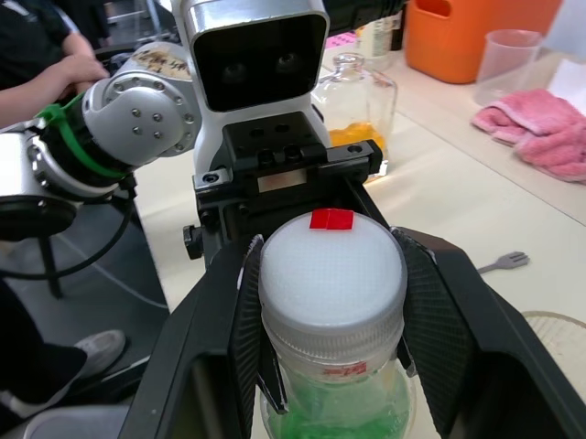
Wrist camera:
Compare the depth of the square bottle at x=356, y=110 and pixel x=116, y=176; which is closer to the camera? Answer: pixel x=116, y=176
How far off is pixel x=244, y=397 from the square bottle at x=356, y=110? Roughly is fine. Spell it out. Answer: thirty-four centimetres
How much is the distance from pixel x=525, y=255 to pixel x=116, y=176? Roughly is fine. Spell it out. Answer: thirty-five centimetres
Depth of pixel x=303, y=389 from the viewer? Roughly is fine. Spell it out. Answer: ten centimetres
